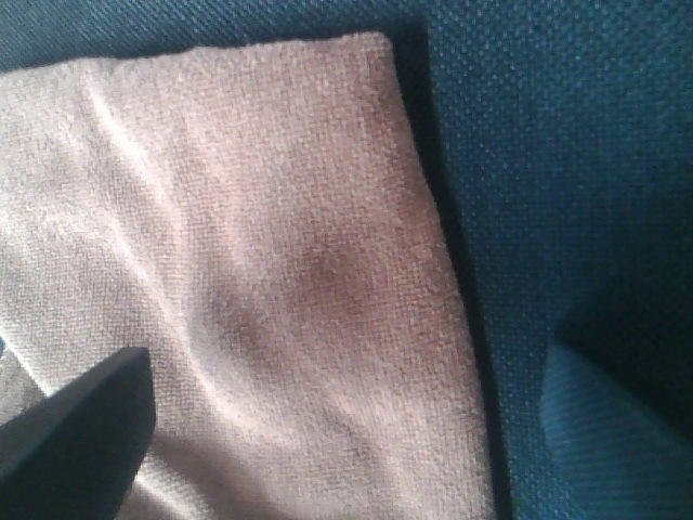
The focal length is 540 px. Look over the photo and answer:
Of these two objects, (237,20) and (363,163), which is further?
(237,20)

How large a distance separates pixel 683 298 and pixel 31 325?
162 mm

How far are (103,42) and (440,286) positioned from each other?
11.5 centimetres

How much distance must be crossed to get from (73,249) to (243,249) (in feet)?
0.17

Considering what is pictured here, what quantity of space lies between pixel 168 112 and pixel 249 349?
5.8 cm

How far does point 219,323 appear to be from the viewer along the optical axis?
129 mm

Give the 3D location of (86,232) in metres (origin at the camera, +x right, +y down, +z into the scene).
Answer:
(-0.068, -0.002, 0.142)

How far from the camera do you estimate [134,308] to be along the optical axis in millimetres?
139

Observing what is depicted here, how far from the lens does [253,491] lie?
13.1 cm

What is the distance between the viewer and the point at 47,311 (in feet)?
0.50

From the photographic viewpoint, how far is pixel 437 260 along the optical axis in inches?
4.57

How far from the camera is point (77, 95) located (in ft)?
0.44

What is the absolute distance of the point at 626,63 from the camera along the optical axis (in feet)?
0.33

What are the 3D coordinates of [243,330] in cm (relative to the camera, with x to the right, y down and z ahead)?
(-2.4, 2.1, 12.8)

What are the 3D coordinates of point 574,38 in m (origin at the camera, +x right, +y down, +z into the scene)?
(0.043, -0.039, 0.104)

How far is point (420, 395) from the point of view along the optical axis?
0.12 m

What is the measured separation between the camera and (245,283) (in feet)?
0.41

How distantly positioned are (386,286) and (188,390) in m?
0.06

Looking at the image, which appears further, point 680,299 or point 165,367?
point 165,367

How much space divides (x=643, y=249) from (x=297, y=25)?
9.0 cm
